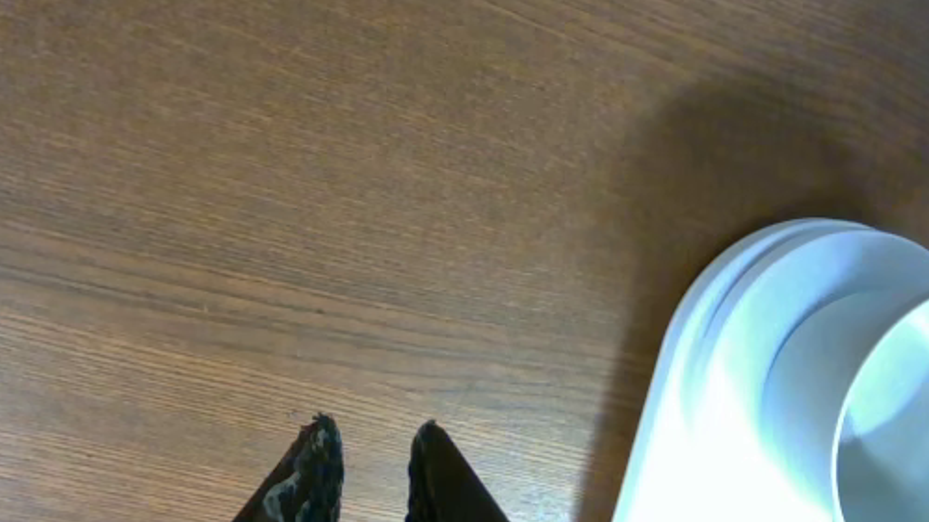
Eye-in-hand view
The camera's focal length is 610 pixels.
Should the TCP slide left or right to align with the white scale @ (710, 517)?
I'm going with right.
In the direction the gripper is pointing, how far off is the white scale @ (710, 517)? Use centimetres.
Estimated 11.9cm.
